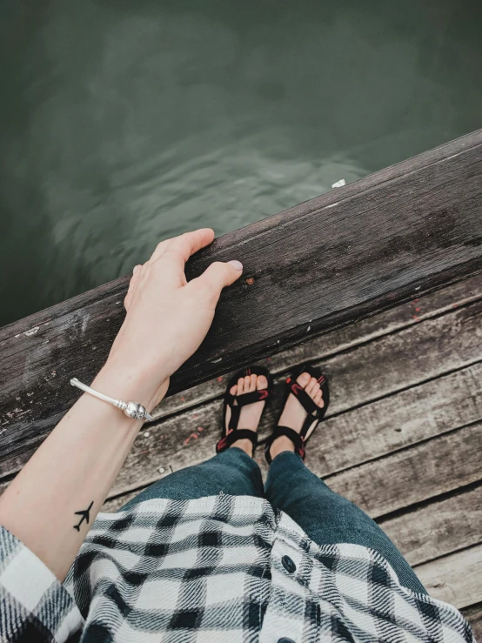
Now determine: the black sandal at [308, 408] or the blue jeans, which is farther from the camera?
the black sandal
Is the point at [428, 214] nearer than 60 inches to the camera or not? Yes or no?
yes
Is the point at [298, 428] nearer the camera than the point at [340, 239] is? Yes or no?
no
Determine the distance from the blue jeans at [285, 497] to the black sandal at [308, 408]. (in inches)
9.2 inches
